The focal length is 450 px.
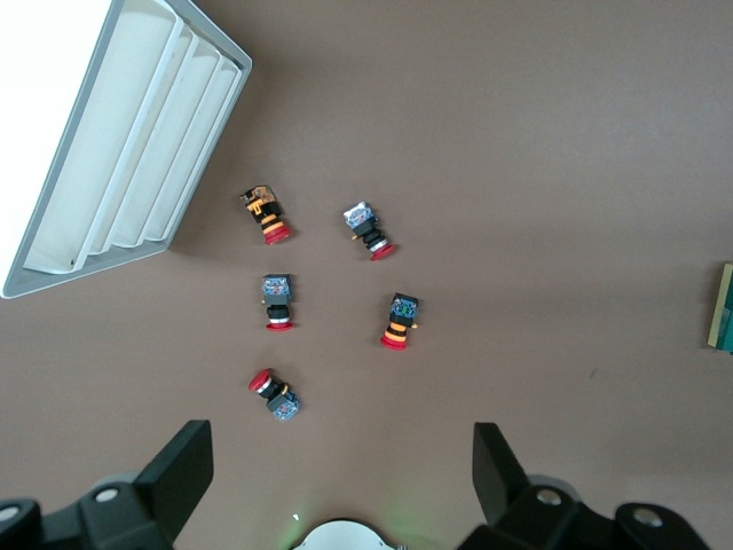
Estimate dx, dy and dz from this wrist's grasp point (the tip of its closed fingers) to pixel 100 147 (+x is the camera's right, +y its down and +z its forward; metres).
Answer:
(-0.221, -0.176, 0.213)

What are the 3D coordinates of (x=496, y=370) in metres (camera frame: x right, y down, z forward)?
(0.190, 0.136, 0.665)

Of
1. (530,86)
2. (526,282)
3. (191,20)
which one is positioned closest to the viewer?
(191,20)

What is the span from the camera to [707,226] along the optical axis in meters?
0.612

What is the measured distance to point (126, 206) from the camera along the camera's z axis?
47.5 centimetres

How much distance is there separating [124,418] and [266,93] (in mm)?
544

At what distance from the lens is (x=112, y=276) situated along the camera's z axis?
0.650 meters

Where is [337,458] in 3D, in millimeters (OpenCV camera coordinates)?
(-52, 284, 704)

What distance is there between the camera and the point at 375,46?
575 mm

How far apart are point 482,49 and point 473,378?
458 millimetres

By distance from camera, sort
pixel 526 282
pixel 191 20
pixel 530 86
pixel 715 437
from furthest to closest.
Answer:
pixel 715 437, pixel 526 282, pixel 530 86, pixel 191 20

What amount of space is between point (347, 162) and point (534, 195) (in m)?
0.260

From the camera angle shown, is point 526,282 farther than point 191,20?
Yes

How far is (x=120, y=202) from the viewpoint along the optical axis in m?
0.461

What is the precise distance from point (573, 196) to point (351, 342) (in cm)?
37.5

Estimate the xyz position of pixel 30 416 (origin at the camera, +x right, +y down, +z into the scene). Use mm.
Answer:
(-542, 218, 702)

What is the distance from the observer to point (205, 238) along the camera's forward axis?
0.635m

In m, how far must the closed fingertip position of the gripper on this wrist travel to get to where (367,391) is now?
0.525

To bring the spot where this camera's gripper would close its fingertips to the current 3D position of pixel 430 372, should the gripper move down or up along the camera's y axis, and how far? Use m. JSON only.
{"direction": "down", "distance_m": 0.078}

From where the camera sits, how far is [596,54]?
1.868ft

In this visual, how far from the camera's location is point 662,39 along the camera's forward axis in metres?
0.564

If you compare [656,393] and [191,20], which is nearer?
[191,20]

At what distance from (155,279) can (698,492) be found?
903mm

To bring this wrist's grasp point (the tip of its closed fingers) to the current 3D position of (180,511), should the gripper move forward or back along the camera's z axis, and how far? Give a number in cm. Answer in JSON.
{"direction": "back", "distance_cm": 3.7}

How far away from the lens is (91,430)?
0.704m

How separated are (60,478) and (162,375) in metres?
0.265

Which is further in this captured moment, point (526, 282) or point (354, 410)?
point (354, 410)
